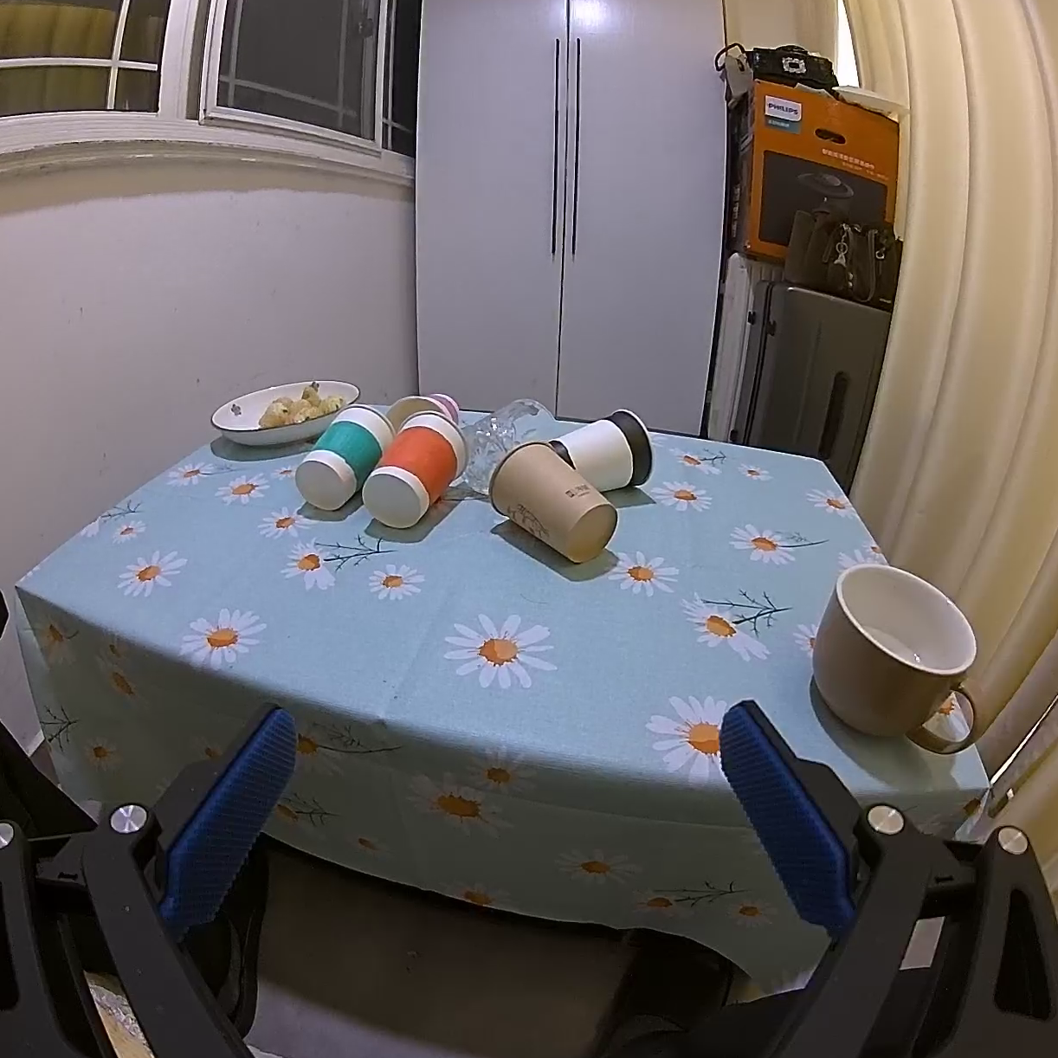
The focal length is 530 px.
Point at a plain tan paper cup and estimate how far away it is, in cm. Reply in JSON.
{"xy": [537, 487], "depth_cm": 39.2}
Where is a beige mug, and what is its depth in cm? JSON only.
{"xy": [883, 654], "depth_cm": 21.5}
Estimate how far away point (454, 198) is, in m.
1.44
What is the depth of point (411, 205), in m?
1.52
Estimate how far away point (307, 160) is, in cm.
94.4
